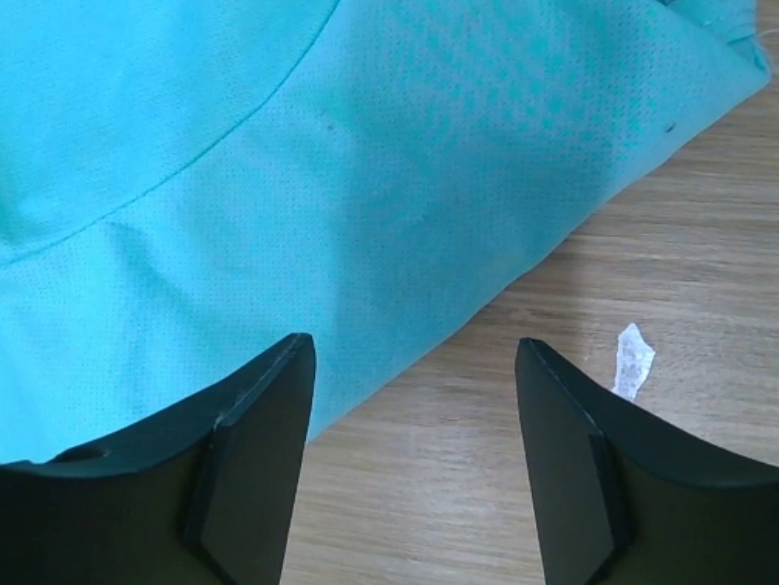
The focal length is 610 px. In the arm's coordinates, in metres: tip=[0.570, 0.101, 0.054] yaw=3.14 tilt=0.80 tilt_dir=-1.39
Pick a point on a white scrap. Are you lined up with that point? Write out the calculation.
White scrap: pixel (632, 361)
Going straight down, the gripper lands at: (429, 333)
Offset right in the picture ≈ 0.057 m
Offset up in the picture ≈ -0.007 m
Picture right, in the arm's axes = (cos(yaw), sin(yaw)) = (cos(3.14), sin(3.14)) = (-1.000, 0.002)
Picture up, in the arm's axes = (-sin(yaw), cos(yaw)) = (-0.002, -1.000)
Move = offset right × picture right + offset up × picture up = 0.057 × (-1.000, 0.002) + (-0.007) × (-0.002, -1.000) = (-0.057, 0.007) m
Goal = tip + move = (0.570, 0.101) + (-0.057, 0.007) = (0.513, 0.108) m
Length of the move = √((-0.057)² + 0.007²) = 0.057 m
Lined up (within 0.02 m)? 0.057 ≥ 0.02, so no
